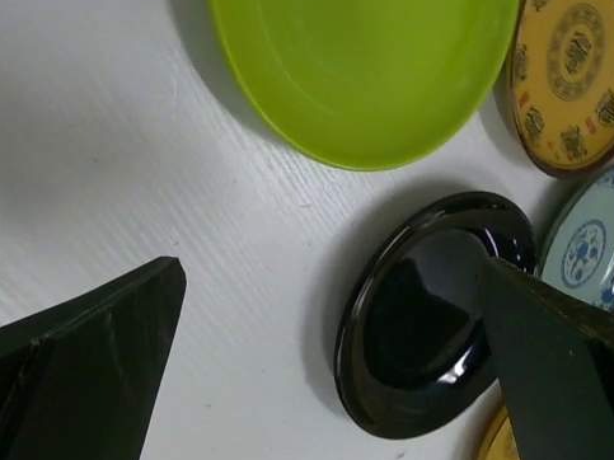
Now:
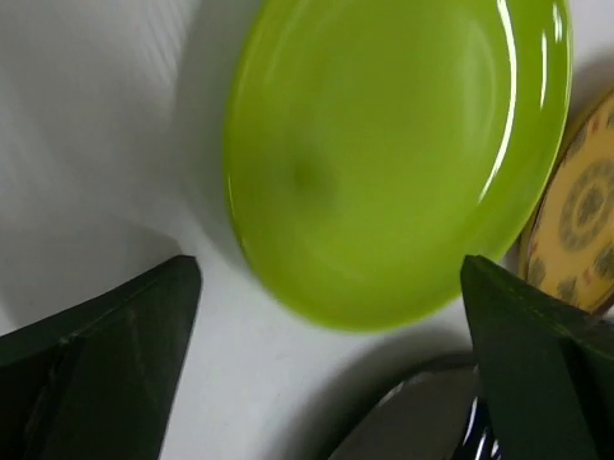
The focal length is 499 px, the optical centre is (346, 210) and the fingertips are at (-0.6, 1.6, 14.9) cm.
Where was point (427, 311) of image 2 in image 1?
[431, 148]
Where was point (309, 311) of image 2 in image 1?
[317, 154]
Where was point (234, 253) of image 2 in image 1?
[240, 107]
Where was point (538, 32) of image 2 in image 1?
out of view
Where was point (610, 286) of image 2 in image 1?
out of view
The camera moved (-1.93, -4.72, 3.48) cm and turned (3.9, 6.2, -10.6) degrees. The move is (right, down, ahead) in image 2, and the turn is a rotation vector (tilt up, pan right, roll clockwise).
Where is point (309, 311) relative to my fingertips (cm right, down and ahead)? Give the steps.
Same point in image 1: (317, 154)
Lens distortion: small
With the camera's turn undone = (317, 154) rotated by (-3.9, -6.2, 10.6) degrees = (271, 178)
Disparity in y = 178 − 311 = -133 px
Pixels from centre = 178 − 210 = -32 px
Depth = (focal length × move down − pixels from centre × move ahead) / disparity = (499 × (-4.72) − (-32) × 3.48) / (-133) = (-2355.28 − (-111.36)) / (-133) = -2243.92 / (-133) = 16.9 cm
Right of the camera = (x − centre x) × depth / focal length = (309 − 346) × 16.9 / 499 = -1.3 cm
Down from the camera = (y − centre y) × depth / focal length = (311 − 210) × 16.9 / 499 = 3.4 cm
From the fingertips = (right, down, depth) − fingertips = (-1.3, 3.4, 16.9) − (-0.6, 1.6, 14.9) = (-0.7, 1.8, 2.0) cm
Between the fingers? no
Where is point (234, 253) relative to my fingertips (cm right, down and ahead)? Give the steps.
Same point in image 1: (240, 107)
Lens distortion: small
With the camera's turn undone = (240, 107) rotated by (-3.9, -6.2, 10.6) degrees = (202, 117)
Disparity in y = 117 − 253 = -136 px
Pixels from centre = 117 − 210 = -93 px
Depth = (focal length × move down − pixels from centre × move ahead) / disparity = (499 × (-4.72) − (-93) × 3.48) / (-136) = (-2355.28 − (-323.64)) / (-136) = -2031.64 / (-136) = 14.9 cm
Right of the camera = (x − centre x) × depth / focal length = (234 − 346) × 14.9 / 499 = -3.3 cm
Down from the camera = (y − centre y) × depth / focal length = (253 − 210) × 14.9 / 499 = 1.3 cm
From the fingertips = (right, down, depth) − fingertips = (-3.3, 1.3, 14.9) − (-0.6, 1.6, 14.9) = (-2.7, -0.3, 0.0) cm
Between the fingers? maybe
